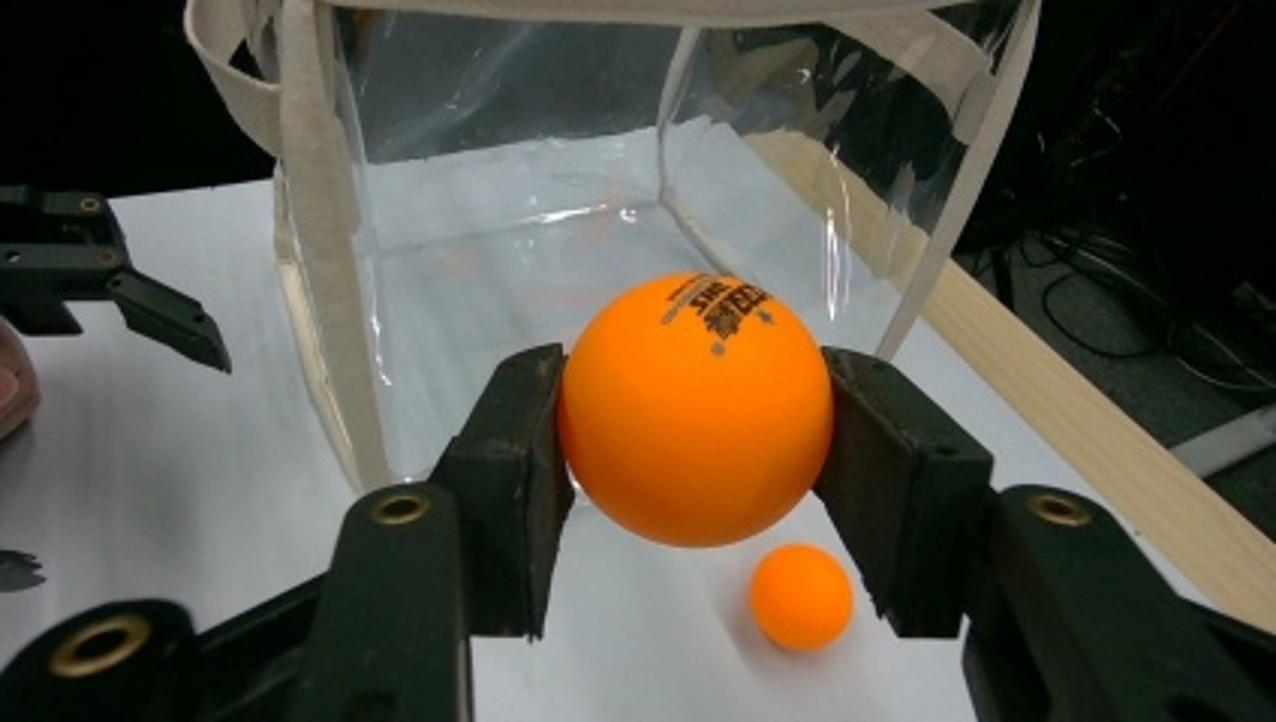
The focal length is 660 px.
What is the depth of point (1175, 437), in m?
1.281
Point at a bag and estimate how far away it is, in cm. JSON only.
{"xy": [537, 151], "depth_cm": 46.3}
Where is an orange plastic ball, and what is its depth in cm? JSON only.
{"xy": [799, 588], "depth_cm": 24.8}
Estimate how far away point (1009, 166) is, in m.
1.519
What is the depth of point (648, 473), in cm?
7.1
